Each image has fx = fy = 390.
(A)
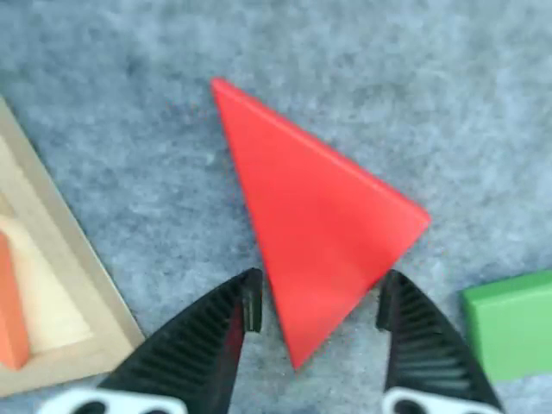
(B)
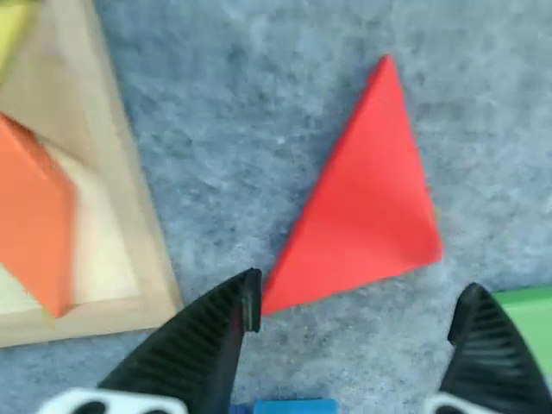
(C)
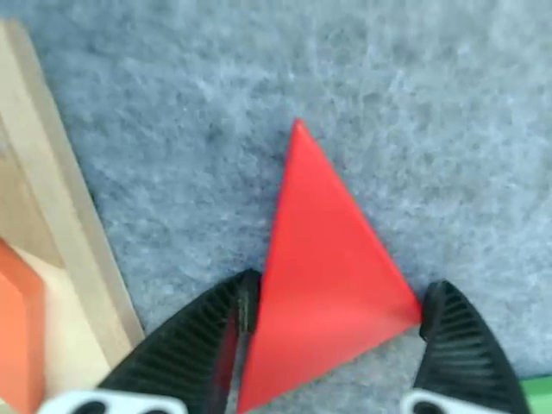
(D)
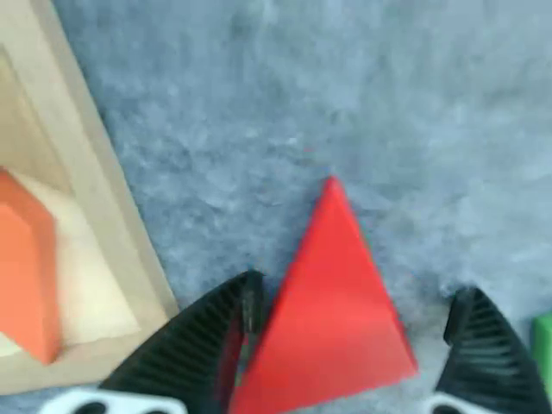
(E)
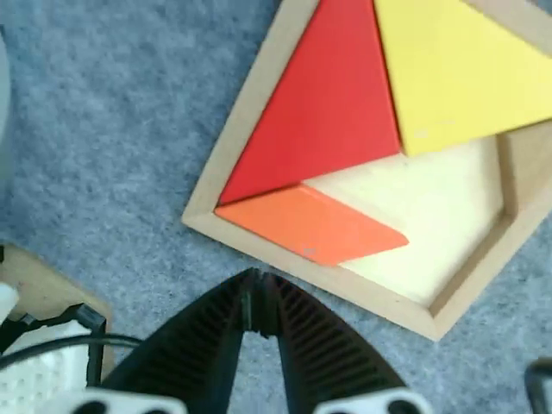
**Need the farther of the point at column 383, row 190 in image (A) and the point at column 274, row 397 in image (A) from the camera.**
The point at column 274, row 397 in image (A) is further.

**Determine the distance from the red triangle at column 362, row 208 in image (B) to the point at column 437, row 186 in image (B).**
Approximately 26 millimetres.

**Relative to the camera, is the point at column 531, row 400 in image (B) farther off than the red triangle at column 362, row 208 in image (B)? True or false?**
false

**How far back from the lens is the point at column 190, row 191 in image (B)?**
About 128 millimetres from the camera.

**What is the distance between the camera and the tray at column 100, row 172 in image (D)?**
About 90 millimetres.

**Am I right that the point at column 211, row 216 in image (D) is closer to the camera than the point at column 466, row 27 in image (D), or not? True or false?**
false

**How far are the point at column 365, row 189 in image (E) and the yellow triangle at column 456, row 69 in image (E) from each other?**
Somewhere around 50 millimetres.

